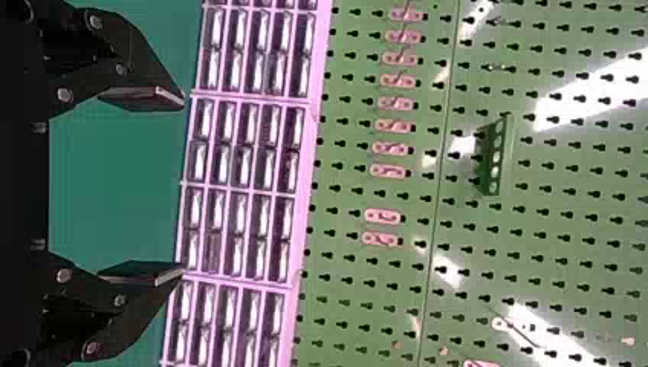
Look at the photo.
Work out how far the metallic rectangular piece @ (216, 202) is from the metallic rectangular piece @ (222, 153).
approximately 89 mm
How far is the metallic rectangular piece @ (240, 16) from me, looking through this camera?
approximately 596 mm
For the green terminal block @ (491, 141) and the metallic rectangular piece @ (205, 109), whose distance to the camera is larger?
the green terminal block
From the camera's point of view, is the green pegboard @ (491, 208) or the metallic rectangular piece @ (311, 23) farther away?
the green pegboard
